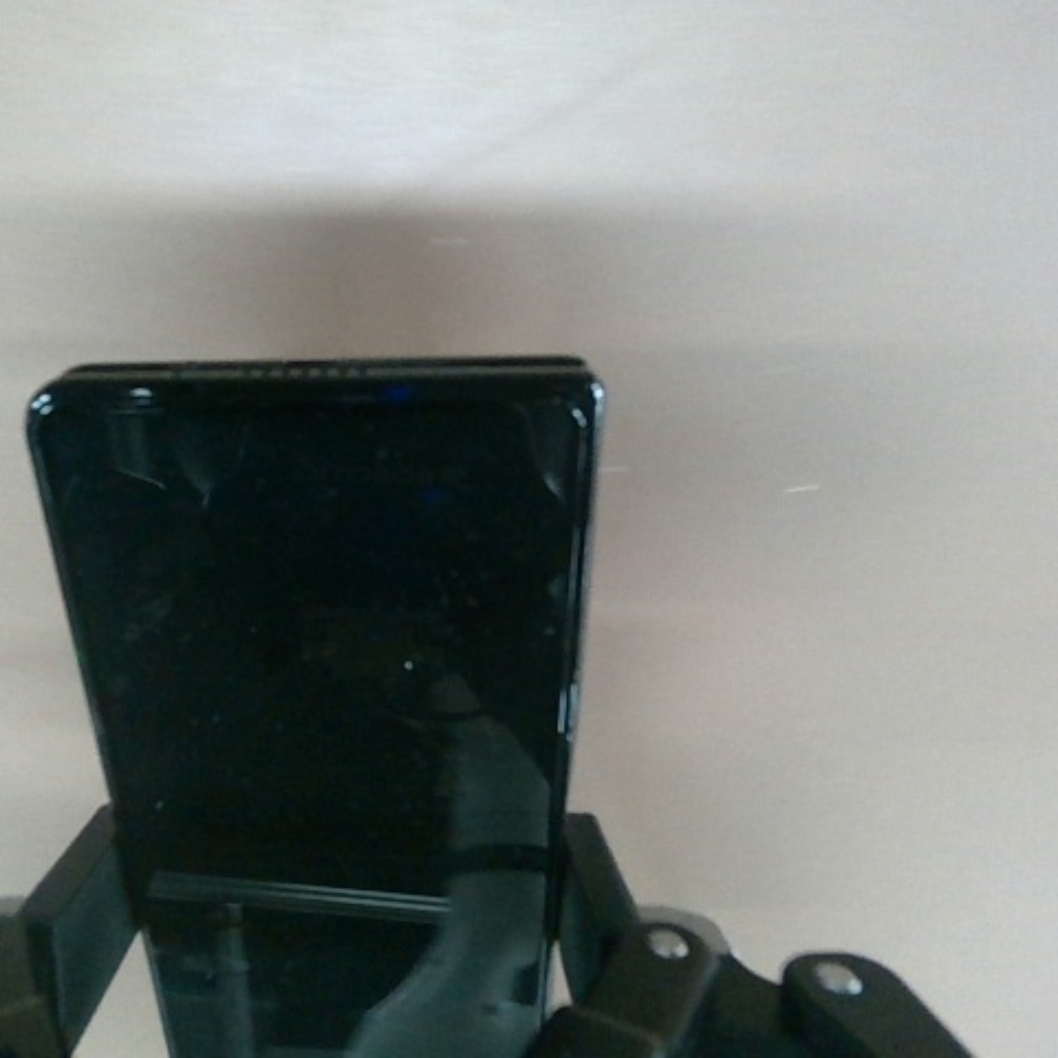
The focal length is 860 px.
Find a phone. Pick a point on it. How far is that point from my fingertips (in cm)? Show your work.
Where the fingertips would meet: at (355, 843), depth ≈ 16.4 cm
Phone: at (325, 560), depth ≈ 11.2 cm
Forward = object depth − fingertip depth = 11.2 − 16.4 = -5.2 cm
Right of the fingertips ≈ 0.0 cm
Down from the fingertips ≈ -5.6 cm
Total distance = √(forward² + right² + down²) = √((-5.2)² + 0.0² + (-5.6)²) = 7.6 cm
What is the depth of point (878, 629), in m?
0.205
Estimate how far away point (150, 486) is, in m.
0.108
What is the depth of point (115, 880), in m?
0.137
